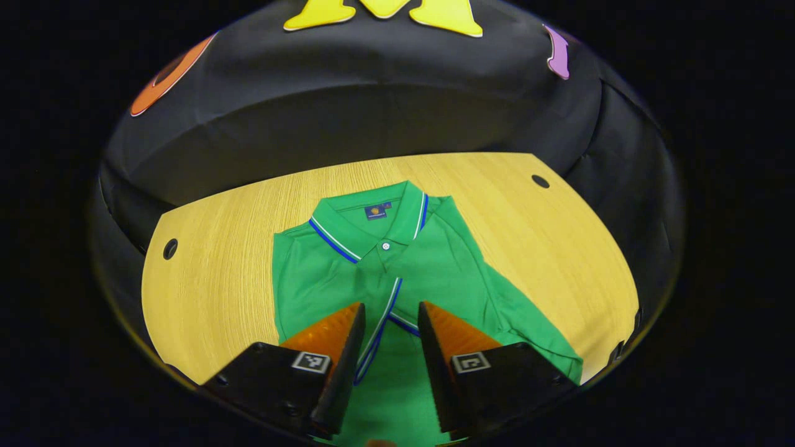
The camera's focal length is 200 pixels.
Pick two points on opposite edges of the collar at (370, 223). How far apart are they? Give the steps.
Actual span: about 14.8 cm
Edges: (319, 235), (426, 212)
Span in the image = sqrt((426 - 319)^2 + (235 - 212)^2) = 109 px
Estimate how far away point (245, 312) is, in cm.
16.5
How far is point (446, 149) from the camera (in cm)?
40.7
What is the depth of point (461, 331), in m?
0.098
